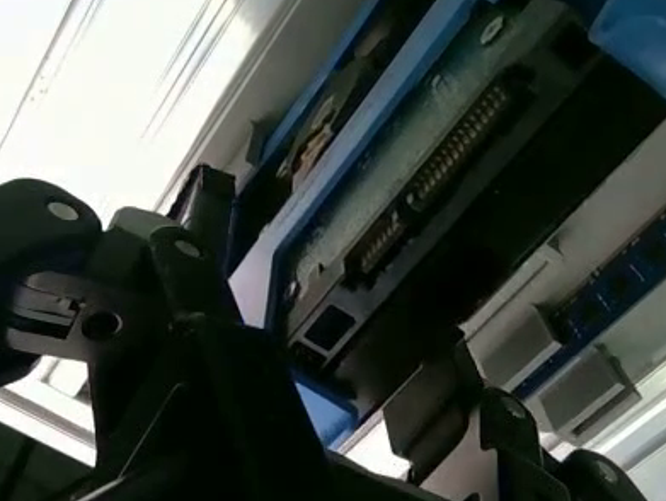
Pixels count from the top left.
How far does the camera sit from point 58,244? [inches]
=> 3.7 inches.
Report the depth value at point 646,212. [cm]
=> 27.2 centimeters or so.
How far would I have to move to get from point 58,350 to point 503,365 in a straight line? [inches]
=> roughly 8.8 inches
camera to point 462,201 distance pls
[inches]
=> About 4.1 inches from the camera.
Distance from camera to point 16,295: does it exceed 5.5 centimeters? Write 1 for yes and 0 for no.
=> 1
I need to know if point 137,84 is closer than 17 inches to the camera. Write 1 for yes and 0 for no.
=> 1
